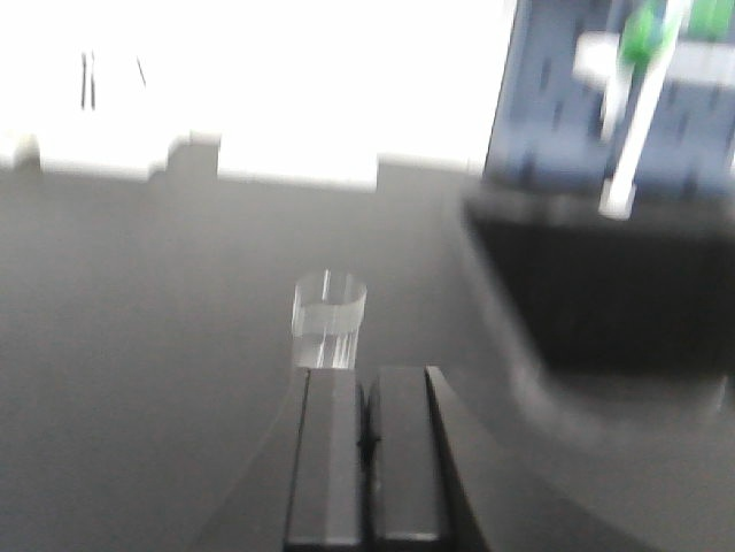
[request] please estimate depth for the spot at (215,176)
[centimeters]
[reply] ~76.0 cm
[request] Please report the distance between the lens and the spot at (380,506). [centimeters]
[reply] ~8.2 cm
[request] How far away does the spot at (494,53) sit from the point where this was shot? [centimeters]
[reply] ~87.5 cm
